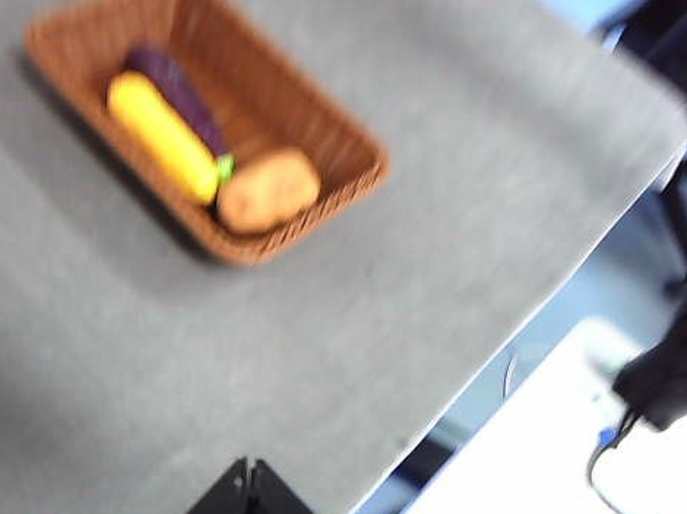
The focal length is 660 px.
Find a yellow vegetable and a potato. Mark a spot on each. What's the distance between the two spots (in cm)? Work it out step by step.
Yellow vegetable: pixel (139, 107), depth ≈ 53.5 cm
Potato: pixel (269, 190), depth ≈ 53.0 cm
Offset in the image plane ≈ 12.4 cm
Depth offset = 53.5 - 53.0 = 0.5 cm
Straight-line distance = √(offset in the image plane² + depth offset²) = √(12.4² + 0.5²) = 12.4 cm
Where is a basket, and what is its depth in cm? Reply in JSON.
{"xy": [265, 105], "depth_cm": 61.4}
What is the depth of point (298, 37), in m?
0.689
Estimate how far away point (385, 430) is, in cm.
51.3
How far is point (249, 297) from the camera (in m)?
0.541
